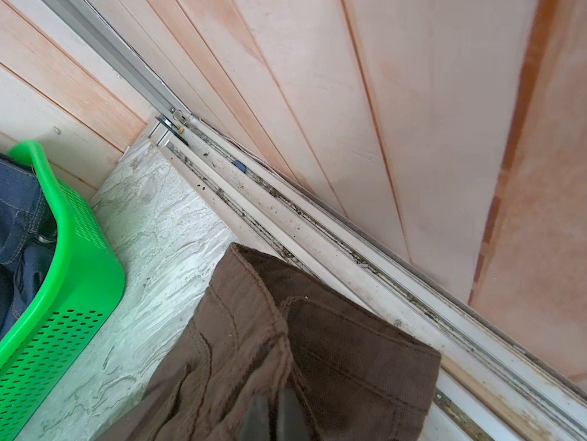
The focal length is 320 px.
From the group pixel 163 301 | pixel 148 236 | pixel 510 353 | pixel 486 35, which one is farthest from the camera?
pixel 148 236

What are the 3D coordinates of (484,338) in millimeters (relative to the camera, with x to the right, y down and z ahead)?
(135, 80, 237)

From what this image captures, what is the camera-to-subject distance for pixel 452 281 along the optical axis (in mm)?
236

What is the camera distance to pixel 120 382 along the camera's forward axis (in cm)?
29.1

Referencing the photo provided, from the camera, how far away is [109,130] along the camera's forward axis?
1.469 ft

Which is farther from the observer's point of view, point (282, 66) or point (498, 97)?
point (282, 66)

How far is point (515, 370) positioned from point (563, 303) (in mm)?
101

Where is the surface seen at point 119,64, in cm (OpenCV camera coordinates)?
(-22.0, -18.3, 38.9)

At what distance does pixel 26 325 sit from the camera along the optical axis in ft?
0.753

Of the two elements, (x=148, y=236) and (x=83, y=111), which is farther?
(x=83, y=111)

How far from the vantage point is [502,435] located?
7.58 inches

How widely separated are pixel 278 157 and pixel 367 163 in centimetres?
16.2

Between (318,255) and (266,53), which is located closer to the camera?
(266,53)

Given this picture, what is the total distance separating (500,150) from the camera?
4.02 inches

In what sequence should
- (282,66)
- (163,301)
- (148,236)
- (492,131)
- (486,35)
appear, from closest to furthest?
(486,35), (492,131), (282,66), (163,301), (148,236)

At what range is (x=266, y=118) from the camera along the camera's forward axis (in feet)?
0.806

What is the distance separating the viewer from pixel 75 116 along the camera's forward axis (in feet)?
1.353

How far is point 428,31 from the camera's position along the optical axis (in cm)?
8.6

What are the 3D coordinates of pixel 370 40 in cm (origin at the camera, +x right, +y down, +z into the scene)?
(2.3, -5.2, 10.2)

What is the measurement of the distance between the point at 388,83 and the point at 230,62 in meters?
0.128

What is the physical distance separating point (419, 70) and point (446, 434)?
0.202 meters

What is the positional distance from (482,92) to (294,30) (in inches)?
2.87

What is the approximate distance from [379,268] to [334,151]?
0.128 meters
